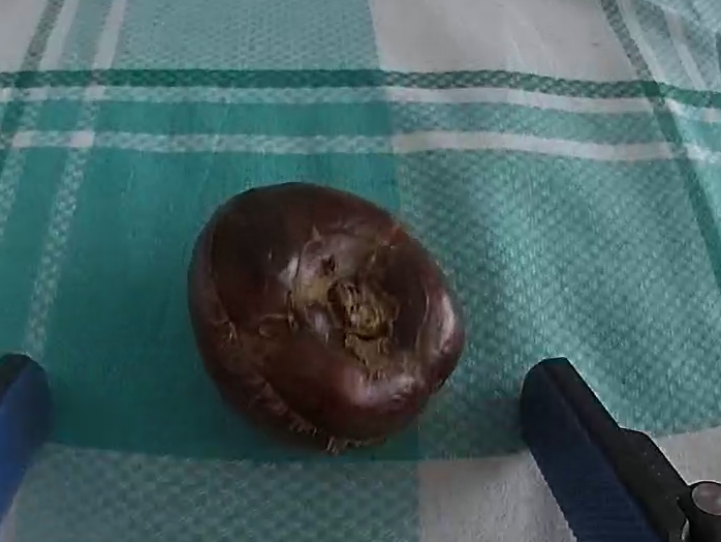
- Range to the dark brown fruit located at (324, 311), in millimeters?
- It's about 96 millimeters away.
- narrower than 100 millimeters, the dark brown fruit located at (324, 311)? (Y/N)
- Y
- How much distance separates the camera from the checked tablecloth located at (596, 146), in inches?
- That's 5.8 inches.
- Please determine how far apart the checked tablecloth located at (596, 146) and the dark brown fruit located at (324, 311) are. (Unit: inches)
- The distance is about 3.8 inches.
